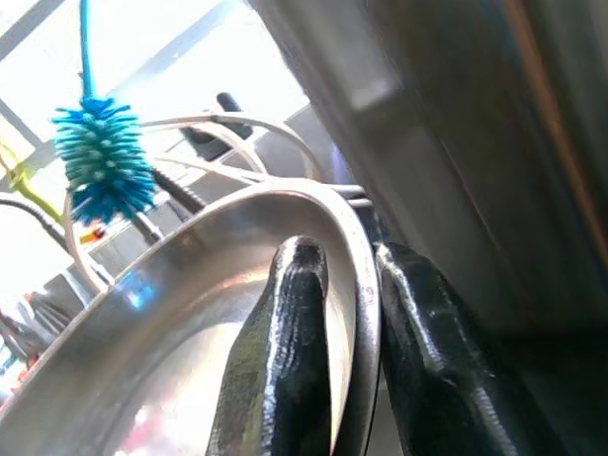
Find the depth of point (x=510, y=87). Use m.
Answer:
About 0.148 metres
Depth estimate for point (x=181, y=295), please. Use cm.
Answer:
About 21.0 centimetres
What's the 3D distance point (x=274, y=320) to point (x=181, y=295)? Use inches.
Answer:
About 6.1 inches
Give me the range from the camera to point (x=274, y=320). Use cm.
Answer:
About 6.7 centimetres
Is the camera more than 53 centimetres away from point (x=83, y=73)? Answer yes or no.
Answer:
No
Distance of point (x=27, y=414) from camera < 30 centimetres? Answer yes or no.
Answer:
Yes
